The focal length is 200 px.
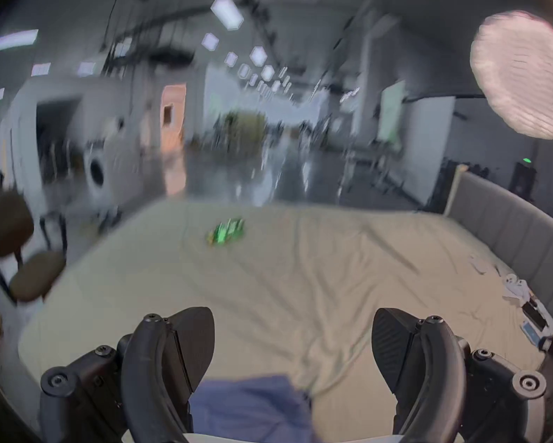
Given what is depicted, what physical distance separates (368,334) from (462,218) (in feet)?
3.775

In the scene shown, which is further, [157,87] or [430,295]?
[157,87]

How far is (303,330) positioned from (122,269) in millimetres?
626

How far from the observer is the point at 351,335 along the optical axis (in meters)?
0.416

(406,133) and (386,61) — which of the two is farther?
(386,61)

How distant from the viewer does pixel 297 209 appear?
1.068 meters

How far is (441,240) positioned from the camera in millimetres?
816

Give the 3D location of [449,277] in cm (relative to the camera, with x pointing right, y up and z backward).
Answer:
(67.8, -22.9, -56.7)

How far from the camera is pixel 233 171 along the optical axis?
12.446 feet

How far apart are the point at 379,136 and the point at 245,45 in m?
5.565

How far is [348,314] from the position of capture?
0.476 m

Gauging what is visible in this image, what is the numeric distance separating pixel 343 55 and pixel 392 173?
17.059 feet

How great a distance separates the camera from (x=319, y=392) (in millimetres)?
295

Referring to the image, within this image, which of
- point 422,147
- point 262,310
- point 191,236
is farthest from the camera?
point 422,147

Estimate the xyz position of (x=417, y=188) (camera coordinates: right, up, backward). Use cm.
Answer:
(234.5, 55.1, -276.1)

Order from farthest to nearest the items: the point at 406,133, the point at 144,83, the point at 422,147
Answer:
the point at 144,83 > the point at 406,133 > the point at 422,147

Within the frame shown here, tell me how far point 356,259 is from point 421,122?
344.2 centimetres

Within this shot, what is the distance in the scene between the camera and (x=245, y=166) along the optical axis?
4.208 metres

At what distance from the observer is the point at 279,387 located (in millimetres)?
309

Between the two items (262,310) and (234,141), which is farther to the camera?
(234,141)

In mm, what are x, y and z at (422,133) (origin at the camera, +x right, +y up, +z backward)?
(2443, 1501, -2566)

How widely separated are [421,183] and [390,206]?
2.537 feet

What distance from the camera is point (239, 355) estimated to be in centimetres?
37.3
